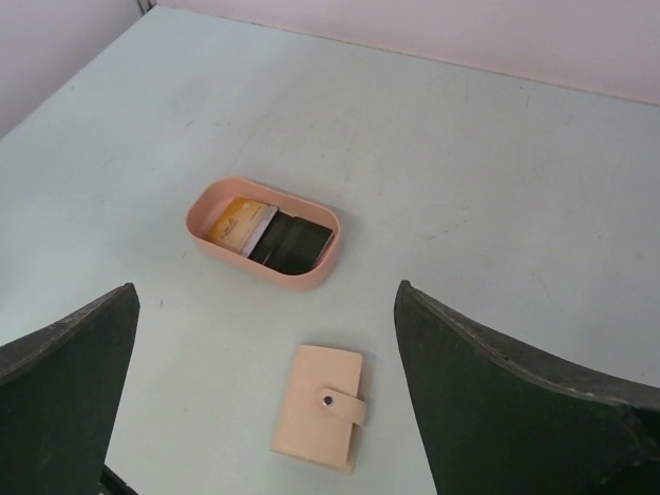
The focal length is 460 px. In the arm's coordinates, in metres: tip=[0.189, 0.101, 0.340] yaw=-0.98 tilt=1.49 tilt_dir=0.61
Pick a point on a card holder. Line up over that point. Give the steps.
Card holder: pixel (323, 406)
Going straight down, the gripper lands at: (335, 455)
Gap right in the picture ≈ -0.008 m
Gap up in the picture ≈ 0.042 m
Picture right, in the arm's axes = (cos(yaw), sin(yaw)) = (cos(-0.98), sin(-0.98)) = (0.557, -0.830)
Picture up, in the arm's axes = (-sin(yaw), cos(yaw)) = (0.830, 0.557)
Move = gap right × picture right + gap up × picture up = -0.008 × (0.557, -0.830) + 0.042 × (0.830, 0.557) = (0.030, 0.030) m
New position = tip + move = (0.189, 0.101) + (0.030, 0.030) = (0.219, 0.131) m
Length of the move = √(0.030² + 0.030²) = 0.042 m
Lined up before moving (within 0.02 m)? 0.042 ≥ 0.02, so no
